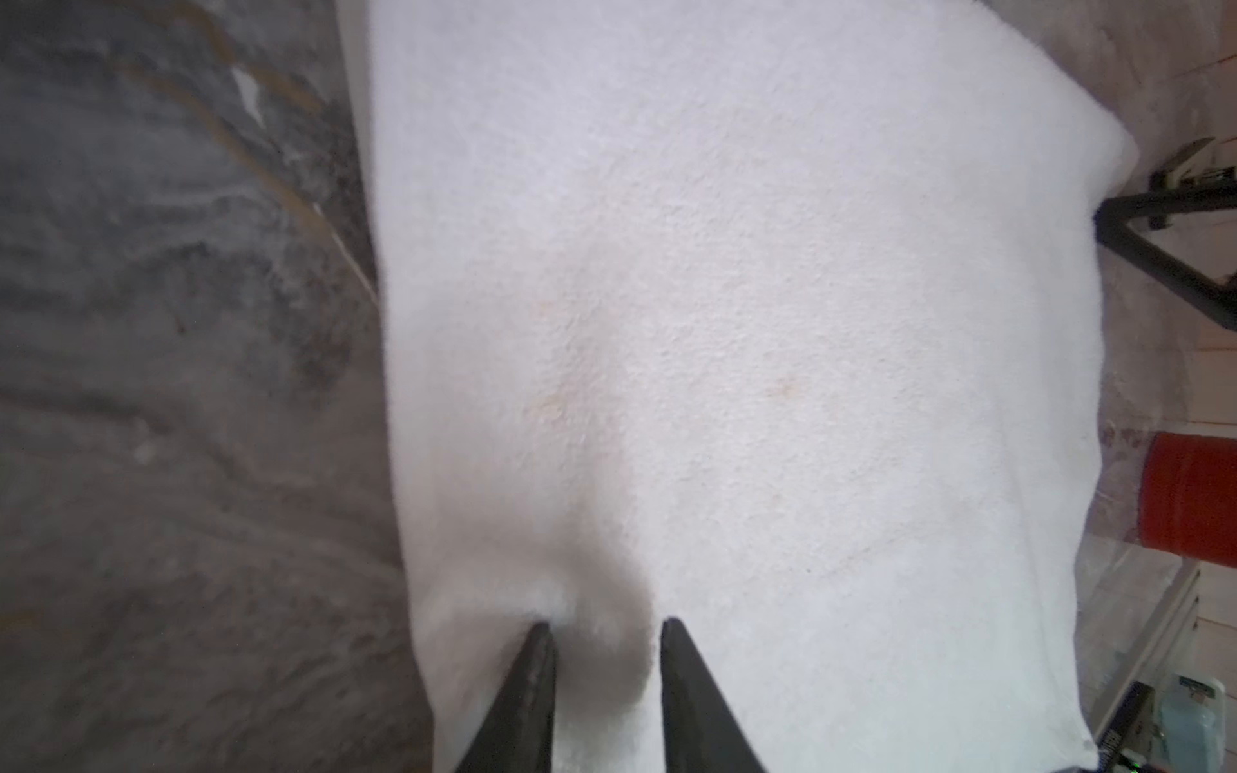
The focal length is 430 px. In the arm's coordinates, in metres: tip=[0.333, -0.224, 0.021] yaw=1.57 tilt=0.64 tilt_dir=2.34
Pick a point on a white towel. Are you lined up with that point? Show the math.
White towel: pixel (732, 223)
Spot straight below the gripper: (594, 639)
Error right in the image: about 0.031 m
Error up in the image: about 0.088 m
Image right, in the arm's axes = (cos(yaw), sin(yaw)) = (cos(1.57), sin(1.57)) = (0.001, 1.000)
Image up, in the arm's axes = (-sin(yaw), cos(yaw)) = (-1.000, 0.001)
Move = error right * image right + error up * image up = 0.031 * (0.001, 1.000) + 0.088 * (-1.000, 0.001) = (-0.088, 0.031) m
New position = tip + move = (0.333, -0.224) + (-0.088, 0.031) = (0.245, -0.193) m
Length of the move = sqrt((-0.088)^2 + 0.031^2) = 0.093 m
Lined up (within 0.02 m)? 0.093 >= 0.02, so no
